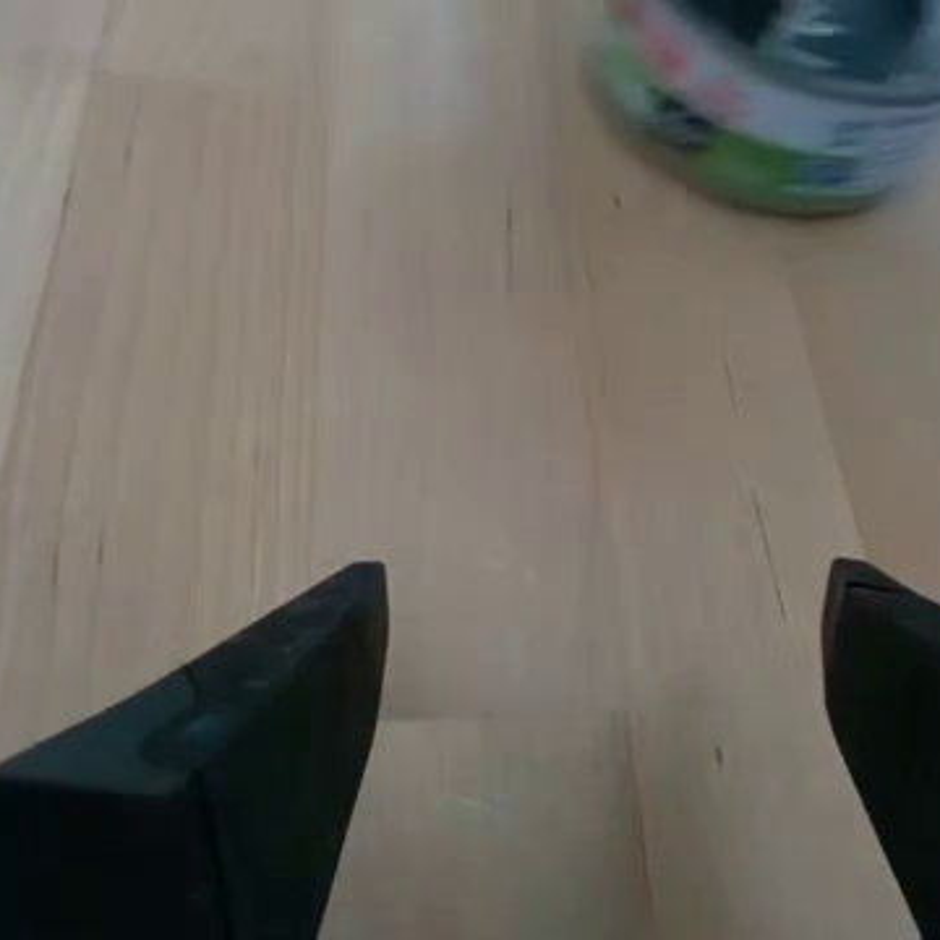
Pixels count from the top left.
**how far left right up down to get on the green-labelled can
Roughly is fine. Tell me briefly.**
That's 45 millimeters right and 69 millimeters up.

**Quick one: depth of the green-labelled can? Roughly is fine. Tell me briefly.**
Maybe 164 millimeters.

